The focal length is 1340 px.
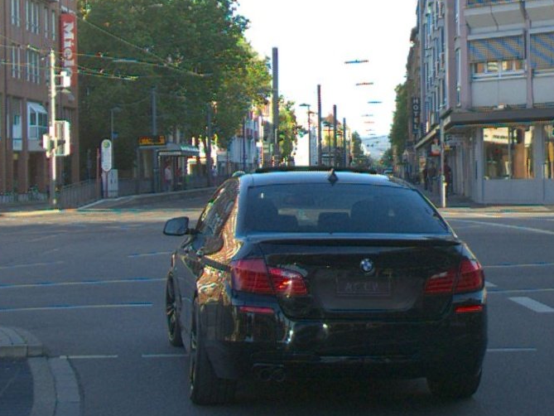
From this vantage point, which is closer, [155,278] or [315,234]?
[315,234]

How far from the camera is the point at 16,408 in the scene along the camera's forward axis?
8.57 meters

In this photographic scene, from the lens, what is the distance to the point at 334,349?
7.62m

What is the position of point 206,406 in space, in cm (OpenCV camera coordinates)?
(-42, 116, 839)

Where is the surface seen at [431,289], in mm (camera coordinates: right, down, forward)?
(887, 451, 7681)

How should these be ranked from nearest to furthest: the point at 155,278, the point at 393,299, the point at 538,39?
the point at 393,299 < the point at 155,278 < the point at 538,39

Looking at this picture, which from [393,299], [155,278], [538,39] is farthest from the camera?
[538,39]

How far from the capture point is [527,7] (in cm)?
5284

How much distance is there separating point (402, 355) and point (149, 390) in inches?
91.2

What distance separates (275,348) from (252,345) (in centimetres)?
16

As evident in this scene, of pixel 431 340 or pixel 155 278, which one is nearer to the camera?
pixel 431 340

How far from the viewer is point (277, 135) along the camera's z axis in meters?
57.9

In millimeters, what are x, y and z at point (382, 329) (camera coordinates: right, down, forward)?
(591, 649, 7535)

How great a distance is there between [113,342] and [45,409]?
3.36m

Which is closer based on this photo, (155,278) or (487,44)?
(155,278)

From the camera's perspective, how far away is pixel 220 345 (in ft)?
25.6

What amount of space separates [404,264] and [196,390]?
6.88 feet

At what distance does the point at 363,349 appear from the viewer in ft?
24.8

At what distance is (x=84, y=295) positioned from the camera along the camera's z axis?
17040mm

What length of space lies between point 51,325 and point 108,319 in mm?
640

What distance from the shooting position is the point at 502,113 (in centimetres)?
5372

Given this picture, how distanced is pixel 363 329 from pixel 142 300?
8.65 m

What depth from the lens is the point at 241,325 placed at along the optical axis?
304 inches
